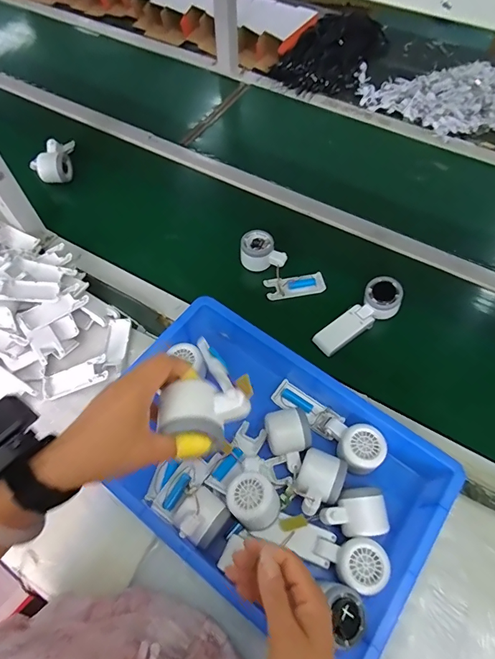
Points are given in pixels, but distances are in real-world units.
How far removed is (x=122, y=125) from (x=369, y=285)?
2.349 ft

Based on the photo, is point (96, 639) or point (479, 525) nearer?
point (96, 639)

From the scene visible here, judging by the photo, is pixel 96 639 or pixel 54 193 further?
pixel 54 193

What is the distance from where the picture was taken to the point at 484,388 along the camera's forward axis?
70.1 centimetres

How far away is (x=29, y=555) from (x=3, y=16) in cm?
157.7

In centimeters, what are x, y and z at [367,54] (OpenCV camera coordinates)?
(33.6, -77.2, 114.5)

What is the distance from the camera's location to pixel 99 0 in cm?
124.9

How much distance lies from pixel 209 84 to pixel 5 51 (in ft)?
2.57

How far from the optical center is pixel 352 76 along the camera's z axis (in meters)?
1.04

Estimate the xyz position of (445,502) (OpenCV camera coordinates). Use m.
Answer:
(0.235, 0.205, 0.484)

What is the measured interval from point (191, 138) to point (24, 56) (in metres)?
0.90

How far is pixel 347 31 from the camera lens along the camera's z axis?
1139 millimetres

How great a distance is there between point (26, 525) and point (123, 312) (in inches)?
16.31

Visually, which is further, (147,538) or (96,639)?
(147,538)

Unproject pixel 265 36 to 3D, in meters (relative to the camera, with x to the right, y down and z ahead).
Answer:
(0.048, -0.769, 1.072)

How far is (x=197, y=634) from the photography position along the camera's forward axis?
0.41m

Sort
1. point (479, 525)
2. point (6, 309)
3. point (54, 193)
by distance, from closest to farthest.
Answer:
point (479, 525)
point (6, 309)
point (54, 193)

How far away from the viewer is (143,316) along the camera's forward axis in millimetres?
699

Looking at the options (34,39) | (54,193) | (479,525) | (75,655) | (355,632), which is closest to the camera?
(75,655)

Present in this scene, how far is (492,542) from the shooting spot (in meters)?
0.51

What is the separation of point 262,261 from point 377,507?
1.438 ft

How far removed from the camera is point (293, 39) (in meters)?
1.08

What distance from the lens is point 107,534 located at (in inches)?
21.15
